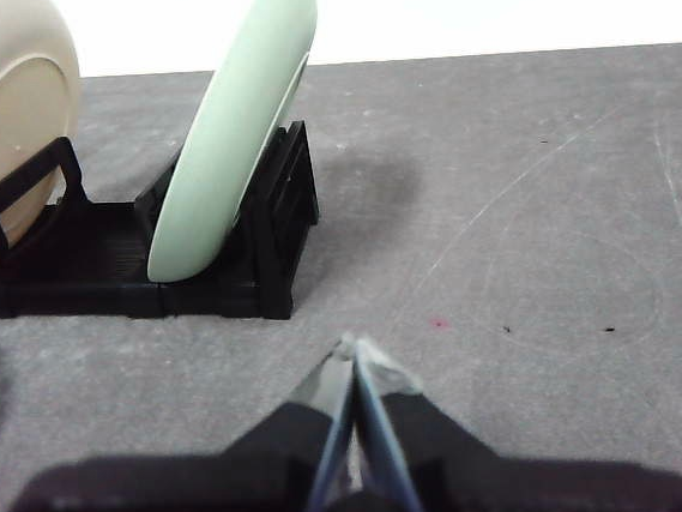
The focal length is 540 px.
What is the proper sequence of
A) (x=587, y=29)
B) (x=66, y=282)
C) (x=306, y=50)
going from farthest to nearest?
(x=587, y=29) → (x=66, y=282) → (x=306, y=50)

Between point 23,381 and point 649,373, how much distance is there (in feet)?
1.072

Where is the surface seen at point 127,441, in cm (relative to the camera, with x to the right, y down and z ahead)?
(-10.1, 8.8, 26.3)

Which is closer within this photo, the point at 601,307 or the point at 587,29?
the point at 601,307

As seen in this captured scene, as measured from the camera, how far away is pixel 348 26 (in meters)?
0.726

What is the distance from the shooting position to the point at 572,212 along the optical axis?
0.381m

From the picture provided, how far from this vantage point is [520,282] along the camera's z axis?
32.7 cm

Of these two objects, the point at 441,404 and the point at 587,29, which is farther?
the point at 587,29

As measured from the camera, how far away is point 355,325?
1.026ft

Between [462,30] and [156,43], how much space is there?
43.0 centimetres

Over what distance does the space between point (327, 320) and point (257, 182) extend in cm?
9.0

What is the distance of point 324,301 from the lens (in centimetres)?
33.3

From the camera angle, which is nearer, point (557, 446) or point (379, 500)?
point (379, 500)

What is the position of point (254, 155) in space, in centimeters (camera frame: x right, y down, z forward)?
(-4.0, -4.7, 25.4)

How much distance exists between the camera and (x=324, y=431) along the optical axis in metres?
0.086

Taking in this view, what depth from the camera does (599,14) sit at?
2.186ft

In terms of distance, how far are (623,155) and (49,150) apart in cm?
44.0

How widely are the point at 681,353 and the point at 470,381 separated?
0.350 ft

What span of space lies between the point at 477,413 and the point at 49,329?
0.853ft

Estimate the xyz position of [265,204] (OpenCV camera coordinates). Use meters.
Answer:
(-0.040, -0.027, 0.284)

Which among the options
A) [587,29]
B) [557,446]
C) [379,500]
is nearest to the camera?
[379,500]

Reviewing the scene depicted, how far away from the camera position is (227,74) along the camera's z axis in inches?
8.90

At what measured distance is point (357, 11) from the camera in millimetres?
713
